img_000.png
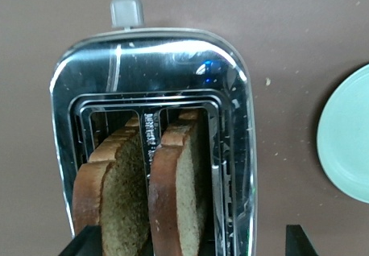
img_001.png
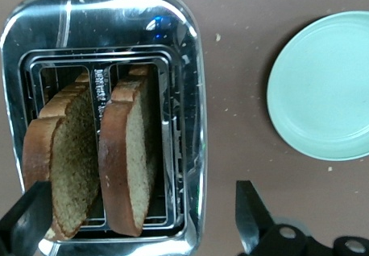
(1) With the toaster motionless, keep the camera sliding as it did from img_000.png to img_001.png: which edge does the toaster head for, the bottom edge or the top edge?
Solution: the top edge
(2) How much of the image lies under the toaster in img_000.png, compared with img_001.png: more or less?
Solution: less
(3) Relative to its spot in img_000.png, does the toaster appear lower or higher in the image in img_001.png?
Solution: higher
